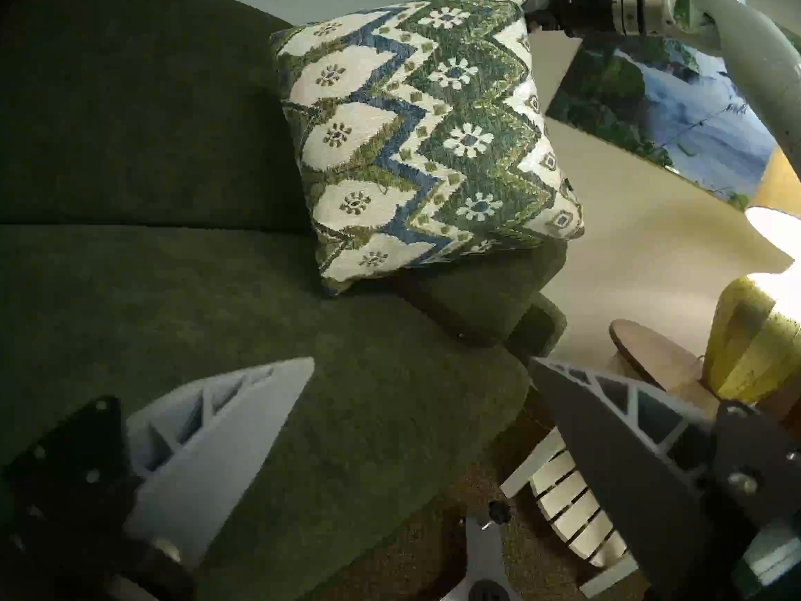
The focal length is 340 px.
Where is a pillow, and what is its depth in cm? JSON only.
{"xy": [425, 132], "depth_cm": 43.4}
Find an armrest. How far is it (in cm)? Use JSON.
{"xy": [477, 306], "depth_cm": 55.9}
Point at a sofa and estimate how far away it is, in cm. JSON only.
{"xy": [120, 311], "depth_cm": 33.3}
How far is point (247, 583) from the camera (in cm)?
21.2
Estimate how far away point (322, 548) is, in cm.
27.3
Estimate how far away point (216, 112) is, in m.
0.546
